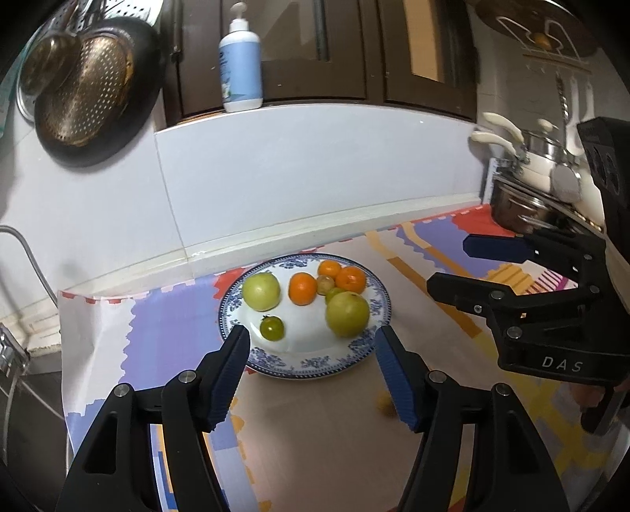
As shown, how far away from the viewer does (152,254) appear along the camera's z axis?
0.33m

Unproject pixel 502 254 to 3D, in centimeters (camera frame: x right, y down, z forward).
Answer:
(13.7, -0.9, 13.5)

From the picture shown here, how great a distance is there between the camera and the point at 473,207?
51.4 centimetres

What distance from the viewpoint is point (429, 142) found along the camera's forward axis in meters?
0.40

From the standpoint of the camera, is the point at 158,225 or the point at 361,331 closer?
the point at 361,331

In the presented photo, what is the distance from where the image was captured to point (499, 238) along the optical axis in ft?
0.43

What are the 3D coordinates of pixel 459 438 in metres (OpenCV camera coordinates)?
(0.040, 0.046, 0.044)

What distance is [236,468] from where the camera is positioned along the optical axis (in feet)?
0.48

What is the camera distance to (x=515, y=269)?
1.115ft

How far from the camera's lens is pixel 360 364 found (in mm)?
235

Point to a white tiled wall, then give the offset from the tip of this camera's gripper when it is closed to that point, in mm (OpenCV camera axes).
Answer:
(315, 177), offset (5, -177, 236)

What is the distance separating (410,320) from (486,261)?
0.774 ft

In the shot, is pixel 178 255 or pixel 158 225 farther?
pixel 178 255

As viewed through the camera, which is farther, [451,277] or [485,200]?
[485,200]

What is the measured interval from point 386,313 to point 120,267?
41.2 cm

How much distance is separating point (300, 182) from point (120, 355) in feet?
1.23

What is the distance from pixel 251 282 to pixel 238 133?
205 millimetres

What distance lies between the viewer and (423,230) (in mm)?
456

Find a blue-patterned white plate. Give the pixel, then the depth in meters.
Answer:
[315, 366], 0.227 meters
